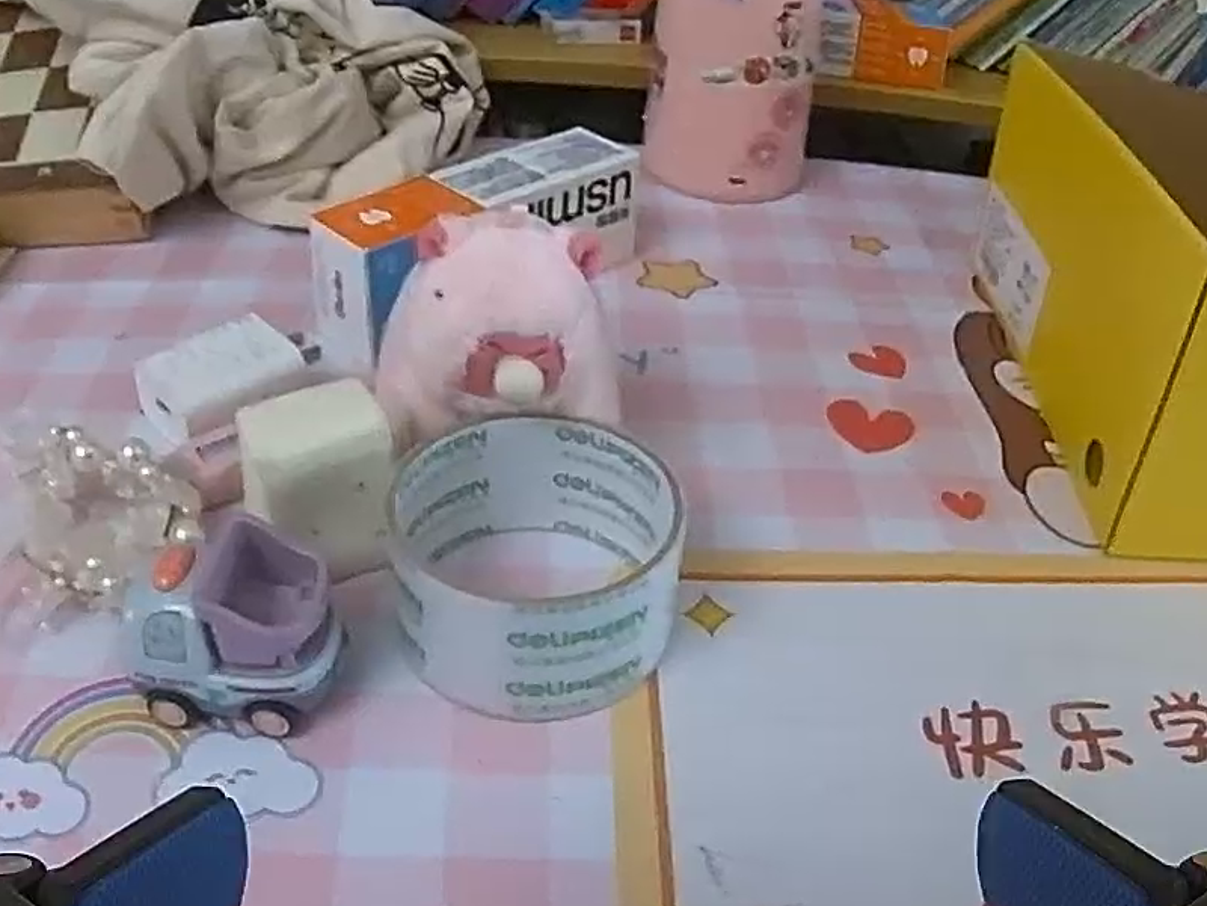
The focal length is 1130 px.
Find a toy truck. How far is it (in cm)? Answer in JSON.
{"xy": [237, 636], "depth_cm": 27.4}
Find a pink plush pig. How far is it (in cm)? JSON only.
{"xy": [501, 342], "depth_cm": 31.4}
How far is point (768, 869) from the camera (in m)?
0.274
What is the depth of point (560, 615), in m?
0.281
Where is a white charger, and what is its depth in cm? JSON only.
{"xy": [214, 379], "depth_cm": 37.4}
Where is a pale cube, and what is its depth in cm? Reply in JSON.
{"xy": [320, 462], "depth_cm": 31.3}
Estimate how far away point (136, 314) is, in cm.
45.2
